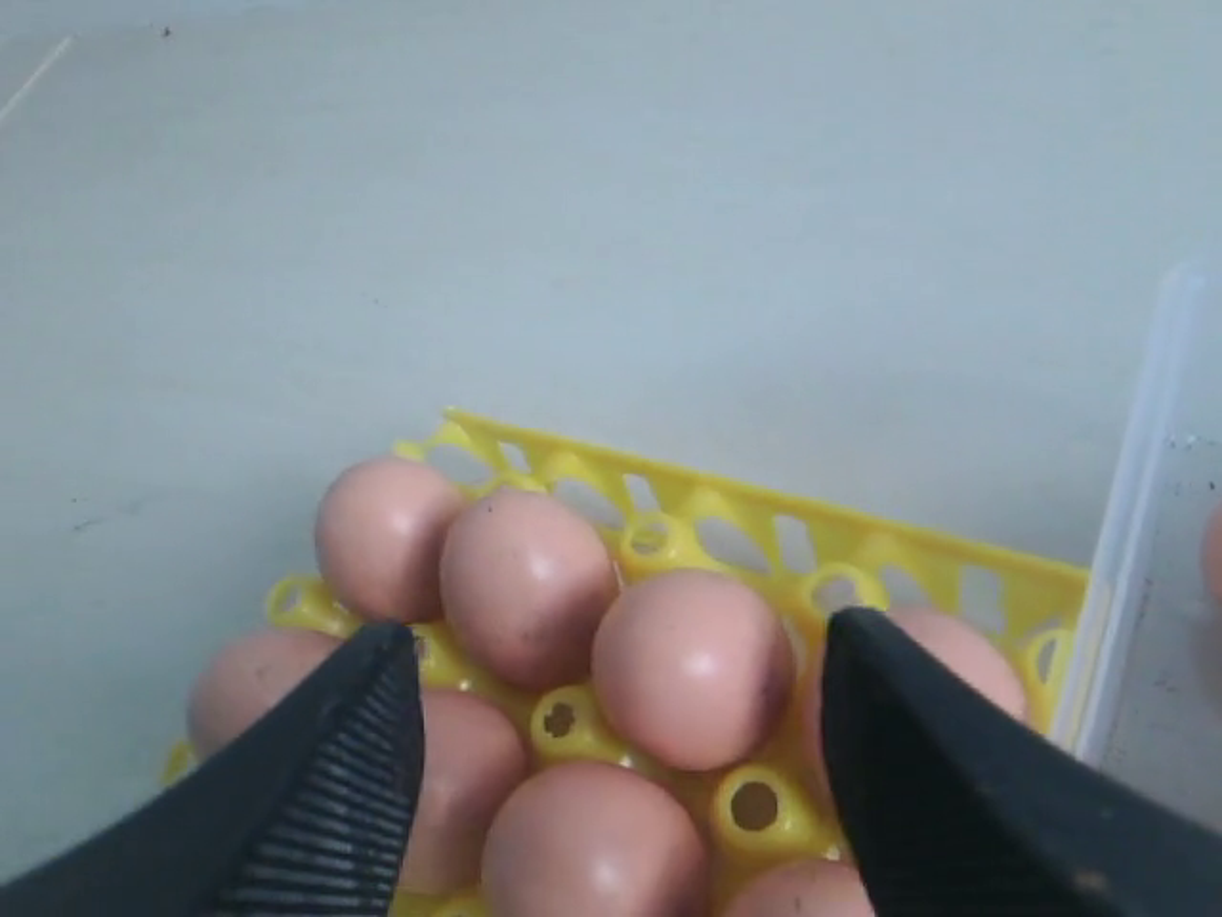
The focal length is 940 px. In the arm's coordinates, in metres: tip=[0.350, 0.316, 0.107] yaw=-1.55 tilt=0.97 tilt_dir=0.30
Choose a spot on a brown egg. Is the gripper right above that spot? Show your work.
Brown egg: at (592, 841)
Spot straight below the gripper: (765, 807)
Gap right in the picture ≈ -0.029 m
Gap up in the picture ≈ -0.007 m
Picture right, in the arm's axes = (cos(yaw), sin(yaw)) = (cos(-1.55), sin(-1.55)) = (0.021, -1.000)
Picture up, in the arm's axes = (-sin(yaw), cos(yaw)) = (1.000, 0.021)
Move = gap right · picture right + gap up · picture up = -0.029 · (0.021, -1.000) + (-0.007) · (1.000, 0.021) = (-0.008, 0.029) m
Target = tip + move = (0.350, 0.316) + (-0.008, 0.029) = (0.342, 0.345) m
Length of the move = √((-0.008)² + 0.029²) = 0.030 m
Lined up (within 0.02 m)? 0.030 ≥ 0.02, so no
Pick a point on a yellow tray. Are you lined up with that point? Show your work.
Yellow tray: at (837, 572)
Spot straight below the gripper: (765, 807)
Gap right in the picture ≈ 0.020 m
Gap up in the picture ≈ 0.050 m
Picture right, in the arm's axes = (cos(yaw), sin(yaw)) = (cos(-1.55), sin(-1.55)) = (0.021, -1.000)
Picture up, in the arm's axes = (-sin(yaw), cos(yaw)) = (1.000, 0.021)
Move = gap right · picture right + gap up · picture up = 0.020 · (0.021, -1.000) + 0.050 · (1.000, 0.021) = (0.050, -0.019) m
Target = tip + move = (0.350, 0.316) + (0.050, -0.019) = (0.400, 0.297) m
Length of the move = √(0.050² + (-0.019)²) = 0.053 m
Lined up (within 0.02 m)? 0.053 ≥ 0.02, so no
